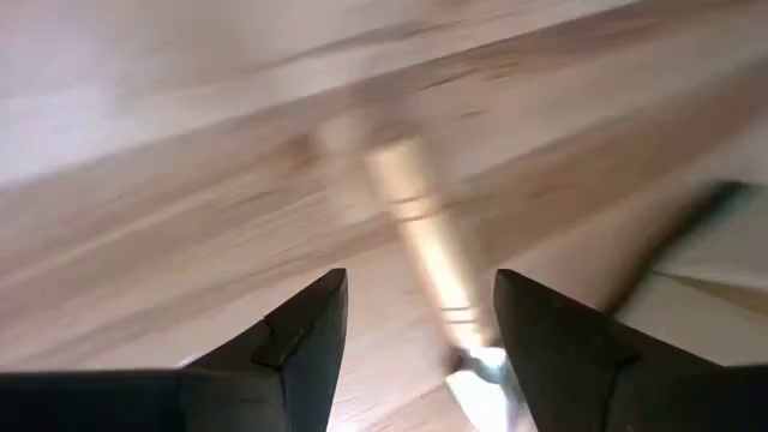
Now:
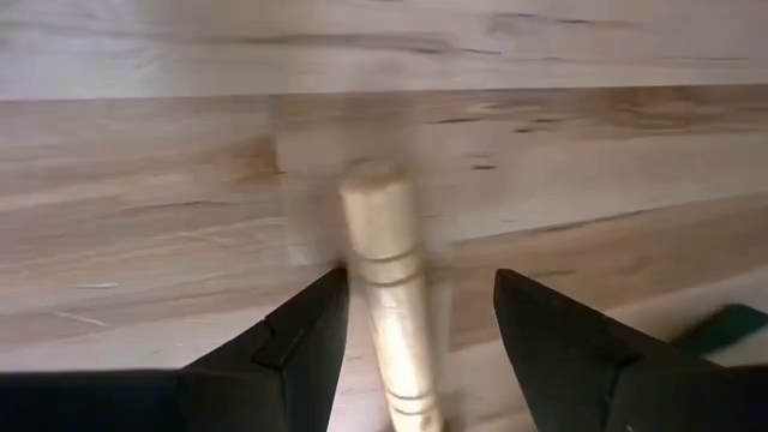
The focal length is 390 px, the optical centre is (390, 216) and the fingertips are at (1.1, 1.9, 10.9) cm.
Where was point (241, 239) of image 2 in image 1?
[308, 211]
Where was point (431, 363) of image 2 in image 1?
[475, 276]
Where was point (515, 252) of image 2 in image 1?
[518, 175]
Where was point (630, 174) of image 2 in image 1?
[596, 90]
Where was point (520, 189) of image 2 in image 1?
[507, 125]
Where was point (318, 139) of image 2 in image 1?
[341, 123]
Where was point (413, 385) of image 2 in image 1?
[464, 297]
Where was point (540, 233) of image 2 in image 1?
[533, 155]
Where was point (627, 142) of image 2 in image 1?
[592, 63]
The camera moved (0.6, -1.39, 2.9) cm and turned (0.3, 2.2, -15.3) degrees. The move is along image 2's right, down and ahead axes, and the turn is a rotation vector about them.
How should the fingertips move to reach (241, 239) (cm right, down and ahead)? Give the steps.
Same point in image 1: (308, 211)
Lens distortion: small
Corrected for the turn = (308, 211) rotated by (-0.3, -2.2, 15.3) degrees = (296, 189)
Parallax in x = 296 - 241 = 55 px
Pixels from centre = 296 - 390 = -94 px
Depth = (focal length * move right - pixels from centre * move ahead) / parallax = (390 * 0.6 - (-94) * 2.9) / 55 = (234 - (-272.6)) / 55 = 506.6 / 55 = 9.2 cm
Right of the camera = (x - centre x) * depth / focal length = (241 - 390) * 9.2 / 390 = -3.5 cm
Down from the camera = (y - centre y) * depth / focal length = (239 - 216) * 9.2 / 390 = 0.5 cm
From the fingertips = (right, down, depth) - fingertips = (-3.5, 0.5, 9.2) - (1.1, 1.9, 10.9) = (-4.6, -1.4, -1.7) cm
If I closed now, would that point be between the fingertips? no
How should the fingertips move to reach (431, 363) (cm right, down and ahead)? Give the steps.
Same point in image 1: (475, 276)
Lens distortion: small
Corrected for the turn = (475, 276) rotated by (-0.3, -2.2, 15.3) degrees = (441, 296)
Parallax in y = 296 - 363 = -67 px
Pixels from centre = 296 - 216 = 80 px
Depth = (focal length * move down - pixels from centre * move ahead) / parallax = (390 * (-1.39) - 80 * 2.9) / (-67) = (-542.1 - 232) / (-67) = -774.1 / (-67) = 11.6 cm
Right of the camera = (x - centre x) * depth / focal length = (431 - 390) * 11.6 / 390 = 1.2 cm
Down from the camera = (y - centre y) * depth / focal length = (363 - 216) * 11.6 / 390 = 4.4 cm
From the fingertips = (right, down, depth) - fingertips = (1.2, 4.4, 11.6) - (1.1, 1.9, 10.9) = (0.1, 2.5, 0.7) cm
If I closed now, would that point be between the fingertips? no
